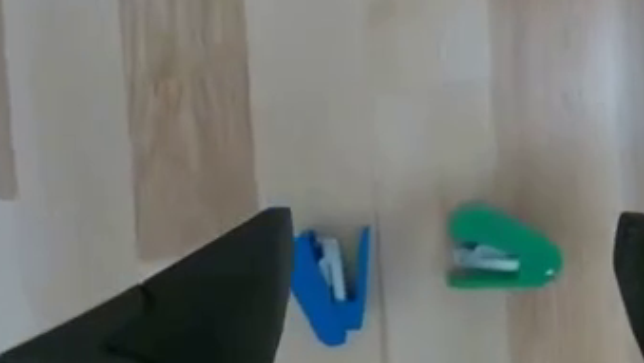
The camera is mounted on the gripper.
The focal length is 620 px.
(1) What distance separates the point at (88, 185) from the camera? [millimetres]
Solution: 240
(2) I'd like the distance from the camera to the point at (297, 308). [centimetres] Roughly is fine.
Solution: 23
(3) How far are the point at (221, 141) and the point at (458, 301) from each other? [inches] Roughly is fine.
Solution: 4
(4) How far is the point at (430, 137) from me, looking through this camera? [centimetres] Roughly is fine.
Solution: 22
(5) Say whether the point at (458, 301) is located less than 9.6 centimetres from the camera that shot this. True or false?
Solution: False.
